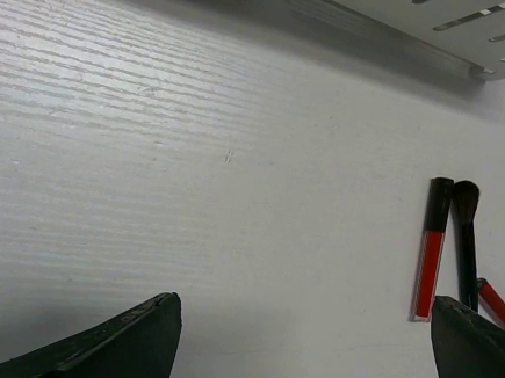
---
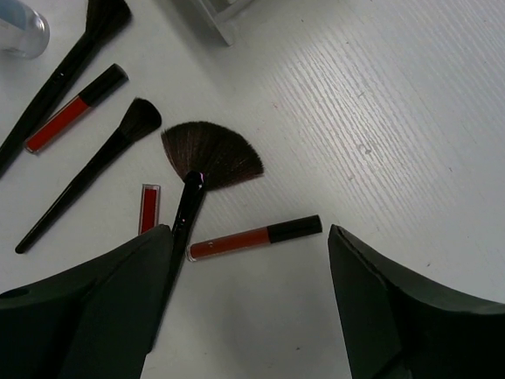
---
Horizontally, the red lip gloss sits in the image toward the left.
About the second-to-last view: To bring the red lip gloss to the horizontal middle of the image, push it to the left.
